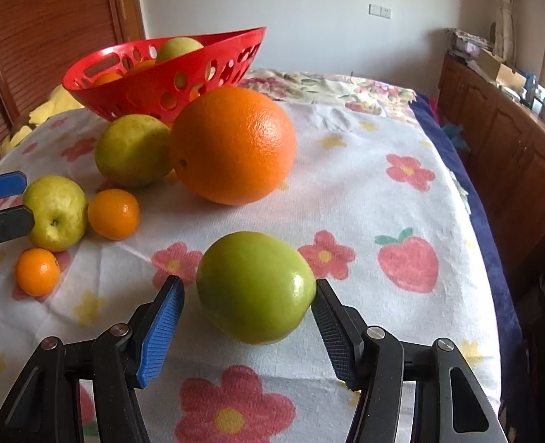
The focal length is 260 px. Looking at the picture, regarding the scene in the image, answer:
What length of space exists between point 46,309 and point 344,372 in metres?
0.181

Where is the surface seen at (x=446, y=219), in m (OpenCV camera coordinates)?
(0.146, 0.000, 0.176)

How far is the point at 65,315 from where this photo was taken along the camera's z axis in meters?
0.114

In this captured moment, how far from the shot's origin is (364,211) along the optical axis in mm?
181

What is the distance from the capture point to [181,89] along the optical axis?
180 mm

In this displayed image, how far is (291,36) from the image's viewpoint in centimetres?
157.5

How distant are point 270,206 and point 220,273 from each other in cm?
9.3

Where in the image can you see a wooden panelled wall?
(27,32)

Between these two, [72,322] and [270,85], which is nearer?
[72,322]

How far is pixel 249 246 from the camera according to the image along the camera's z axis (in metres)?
0.102

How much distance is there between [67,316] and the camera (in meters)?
0.114

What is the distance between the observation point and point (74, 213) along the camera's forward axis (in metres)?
0.130

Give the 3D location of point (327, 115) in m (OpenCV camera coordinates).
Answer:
(0.069, -0.126, 0.282)

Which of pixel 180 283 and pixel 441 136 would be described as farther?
pixel 441 136

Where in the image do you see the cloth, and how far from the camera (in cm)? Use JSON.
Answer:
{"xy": [378, 147], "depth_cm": 23.9}

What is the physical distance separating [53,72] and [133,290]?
1.062m

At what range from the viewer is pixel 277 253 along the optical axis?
0.332 feet

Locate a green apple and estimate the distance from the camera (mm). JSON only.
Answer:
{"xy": [254, 284], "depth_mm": 92}

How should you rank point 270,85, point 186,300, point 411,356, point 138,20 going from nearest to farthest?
point 411,356
point 186,300
point 270,85
point 138,20

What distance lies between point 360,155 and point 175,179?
0.560ft
